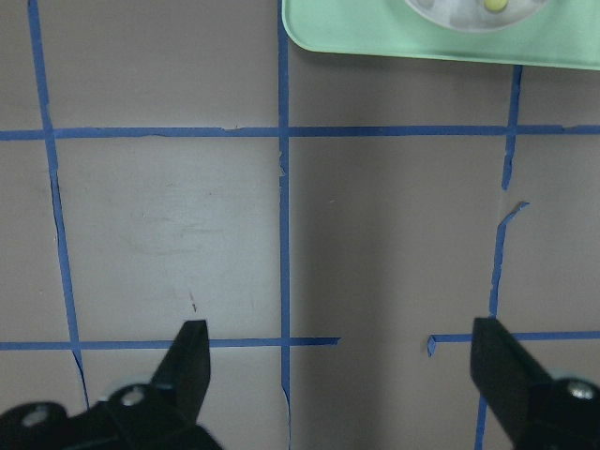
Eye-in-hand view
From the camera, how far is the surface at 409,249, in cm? Close to 48.5 cm.
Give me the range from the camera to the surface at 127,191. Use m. It's 0.459 m away.
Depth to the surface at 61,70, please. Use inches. About 17.0 in from the camera.
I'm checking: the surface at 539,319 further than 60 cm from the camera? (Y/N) N
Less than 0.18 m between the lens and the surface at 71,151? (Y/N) N
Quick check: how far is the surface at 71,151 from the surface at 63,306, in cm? Roughly 17.3 cm.
